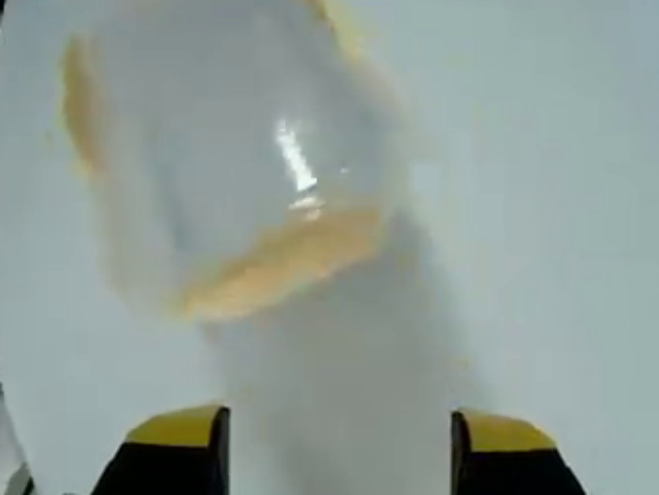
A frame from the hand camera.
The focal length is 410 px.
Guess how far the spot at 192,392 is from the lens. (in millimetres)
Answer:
Approx. 184 millimeters
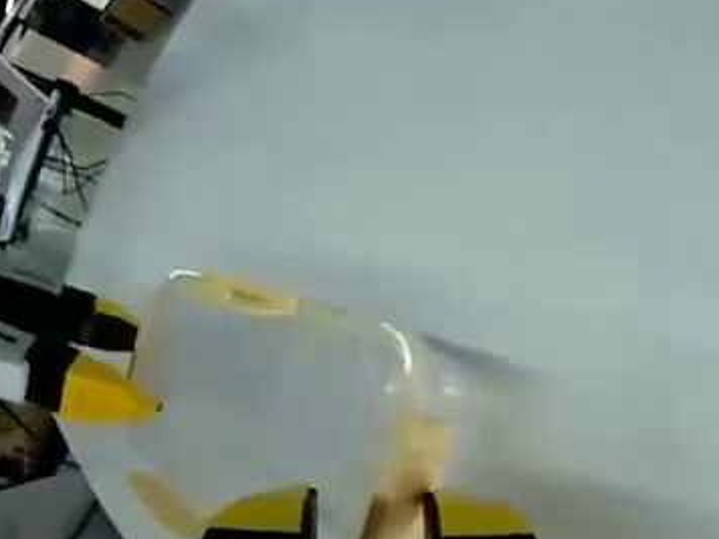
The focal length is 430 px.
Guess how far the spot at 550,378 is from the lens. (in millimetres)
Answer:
Approx. 161 millimeters
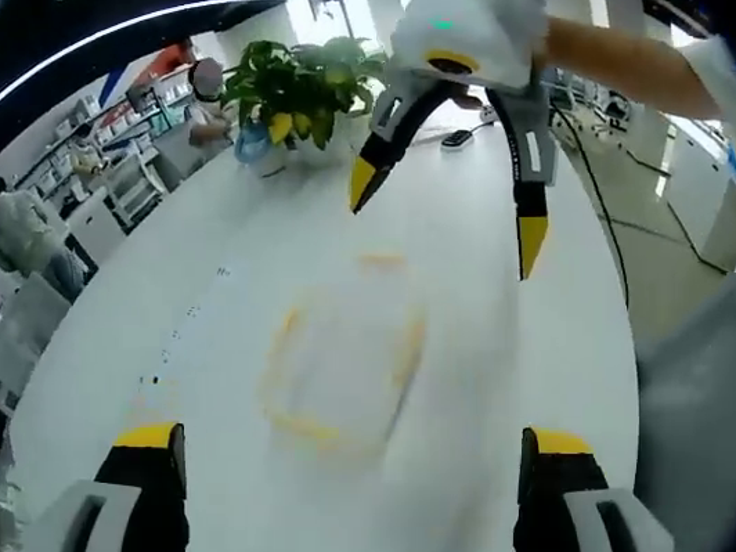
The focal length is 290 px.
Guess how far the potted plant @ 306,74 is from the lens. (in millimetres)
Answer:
Approx. 459 millimeters
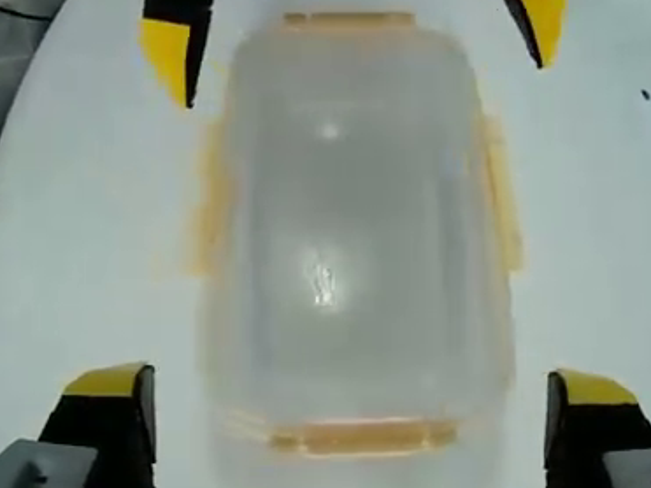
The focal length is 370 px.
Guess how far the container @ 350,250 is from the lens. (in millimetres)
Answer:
Approx. 201 millimeters
